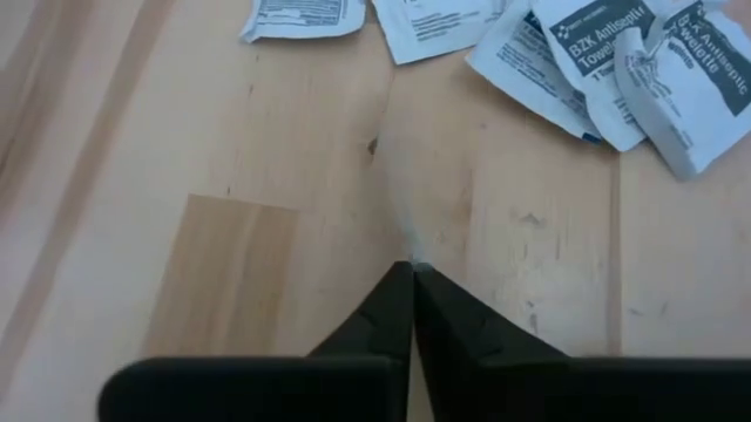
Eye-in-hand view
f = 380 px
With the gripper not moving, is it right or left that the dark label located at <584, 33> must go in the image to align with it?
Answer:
Left.
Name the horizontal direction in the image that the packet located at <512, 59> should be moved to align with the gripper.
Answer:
Left.
